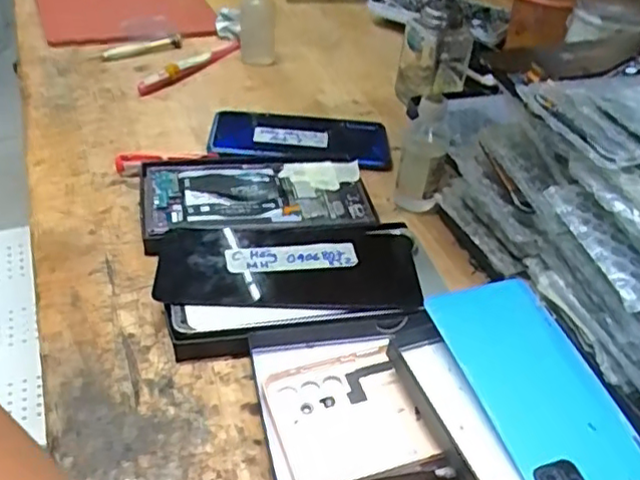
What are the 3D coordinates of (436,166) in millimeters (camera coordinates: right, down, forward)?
(84, -53, 470)

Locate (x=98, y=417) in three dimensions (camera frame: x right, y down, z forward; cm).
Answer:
(-11.5, 9.2, 34.0)

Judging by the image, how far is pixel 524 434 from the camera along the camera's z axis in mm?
322

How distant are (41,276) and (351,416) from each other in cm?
21.4

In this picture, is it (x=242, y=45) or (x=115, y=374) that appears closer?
(x=115, y=374)

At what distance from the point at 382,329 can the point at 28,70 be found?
433 millimetres

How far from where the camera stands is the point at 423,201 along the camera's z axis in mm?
489

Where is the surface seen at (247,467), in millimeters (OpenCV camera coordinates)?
(-36, 114, 327)

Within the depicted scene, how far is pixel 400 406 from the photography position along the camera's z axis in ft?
1.161

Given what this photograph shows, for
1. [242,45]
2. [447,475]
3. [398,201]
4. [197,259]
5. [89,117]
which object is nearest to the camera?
[447,475]

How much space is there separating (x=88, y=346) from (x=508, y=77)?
0.931 feet

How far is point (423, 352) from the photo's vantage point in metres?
0.361

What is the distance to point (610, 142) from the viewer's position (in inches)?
12.26

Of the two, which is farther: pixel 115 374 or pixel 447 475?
pixel 115 374

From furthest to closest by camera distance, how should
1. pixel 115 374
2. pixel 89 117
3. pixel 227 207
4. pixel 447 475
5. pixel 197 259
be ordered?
1. pixel 89 117
2. pixel 227 207
3. pixel 197 259
4. pixel 115 374
5. pixel 447 475

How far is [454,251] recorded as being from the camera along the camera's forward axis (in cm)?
46.9

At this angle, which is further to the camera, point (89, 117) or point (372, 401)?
point (89, 117)

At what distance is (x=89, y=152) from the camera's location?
520 millimetres

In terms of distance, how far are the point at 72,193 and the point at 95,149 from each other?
5.8cm

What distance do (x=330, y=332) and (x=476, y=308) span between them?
8.6cm

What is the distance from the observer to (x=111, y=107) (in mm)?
574

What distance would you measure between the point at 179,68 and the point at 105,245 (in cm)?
22.8

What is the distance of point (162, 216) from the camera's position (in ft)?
1.478
